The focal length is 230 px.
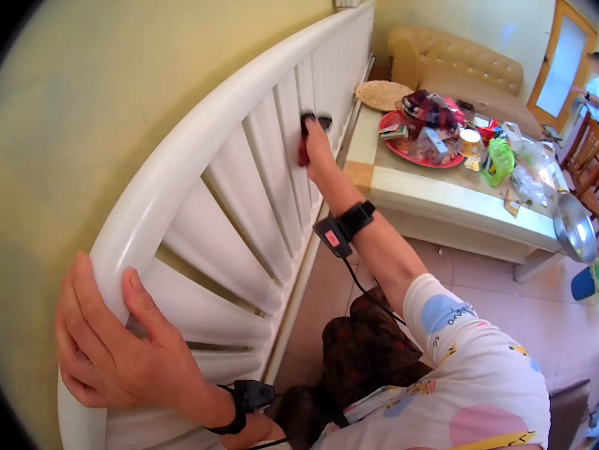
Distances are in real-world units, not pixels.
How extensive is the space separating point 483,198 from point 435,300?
1.904 ft

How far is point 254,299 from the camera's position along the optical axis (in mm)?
407

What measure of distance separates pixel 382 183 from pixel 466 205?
28.5 centimetres

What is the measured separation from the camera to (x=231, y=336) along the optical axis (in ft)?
1.119

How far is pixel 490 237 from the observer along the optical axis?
88.2cm

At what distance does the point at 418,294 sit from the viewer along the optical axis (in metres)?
0.266

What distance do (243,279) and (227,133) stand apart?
22.9cm

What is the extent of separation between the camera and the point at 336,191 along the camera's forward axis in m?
0.350

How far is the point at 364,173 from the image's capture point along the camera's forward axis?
0.698 m

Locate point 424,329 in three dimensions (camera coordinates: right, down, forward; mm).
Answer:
(149, 126, 228)

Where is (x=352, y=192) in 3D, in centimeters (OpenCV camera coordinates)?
(8.1, -5.0, 34.3)

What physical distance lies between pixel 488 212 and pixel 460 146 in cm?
26.8

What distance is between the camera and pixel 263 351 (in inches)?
19.36

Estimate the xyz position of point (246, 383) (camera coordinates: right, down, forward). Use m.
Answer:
(-0.063, 0.176, 0.209)

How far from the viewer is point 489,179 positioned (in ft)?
1.944

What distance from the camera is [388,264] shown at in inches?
12.32

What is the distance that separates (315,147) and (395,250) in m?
0.208

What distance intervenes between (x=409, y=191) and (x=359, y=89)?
2.108 ft
